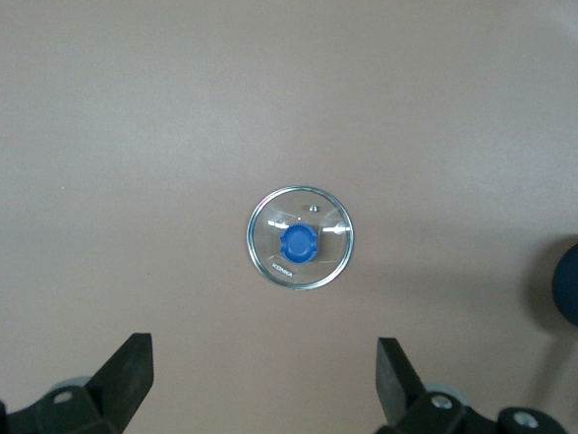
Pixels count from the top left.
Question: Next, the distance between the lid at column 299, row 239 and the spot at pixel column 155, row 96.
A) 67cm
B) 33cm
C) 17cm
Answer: B

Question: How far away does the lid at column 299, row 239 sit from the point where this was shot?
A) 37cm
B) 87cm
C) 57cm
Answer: C

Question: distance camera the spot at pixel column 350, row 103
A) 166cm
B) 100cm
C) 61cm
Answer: C

